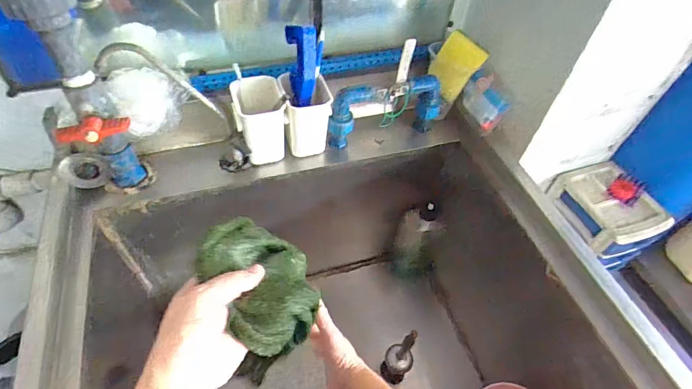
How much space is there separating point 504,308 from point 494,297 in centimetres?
2.8

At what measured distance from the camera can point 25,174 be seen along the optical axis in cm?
70.9

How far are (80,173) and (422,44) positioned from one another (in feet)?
2.081

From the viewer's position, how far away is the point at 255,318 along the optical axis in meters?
0.332

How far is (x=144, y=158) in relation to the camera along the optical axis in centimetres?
65.7

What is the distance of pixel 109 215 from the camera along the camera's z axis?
60.6 centimetres

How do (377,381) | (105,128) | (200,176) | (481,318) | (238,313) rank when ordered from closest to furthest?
1. (238,313)
2. (377,381)
3. (105,128)
4. (200,176)
5. (481,318)

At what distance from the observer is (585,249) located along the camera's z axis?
1.842ft

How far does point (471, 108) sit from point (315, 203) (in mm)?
407

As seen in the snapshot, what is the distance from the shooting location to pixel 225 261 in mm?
347

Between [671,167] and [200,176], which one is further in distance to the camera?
[671,167]

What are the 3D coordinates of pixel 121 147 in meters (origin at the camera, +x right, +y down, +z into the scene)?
(-0.328, -0.069, 0.577)

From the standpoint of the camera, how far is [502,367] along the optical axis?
790 mm

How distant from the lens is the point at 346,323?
0.979 meters

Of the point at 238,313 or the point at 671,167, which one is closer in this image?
the point at 238,313

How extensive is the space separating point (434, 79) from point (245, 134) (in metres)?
0.331

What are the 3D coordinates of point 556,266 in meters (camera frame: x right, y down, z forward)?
(0.300, 0.103, 0.571)

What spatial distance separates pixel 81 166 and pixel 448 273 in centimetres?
74.6

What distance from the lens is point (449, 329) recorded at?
3.090 ft

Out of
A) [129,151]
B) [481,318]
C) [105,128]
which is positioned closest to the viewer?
[105,128]

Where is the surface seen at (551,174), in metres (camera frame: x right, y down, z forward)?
(0.403, -0.039, 0.786)

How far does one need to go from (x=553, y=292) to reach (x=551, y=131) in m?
0.331

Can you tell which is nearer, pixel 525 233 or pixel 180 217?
pixel 525 233
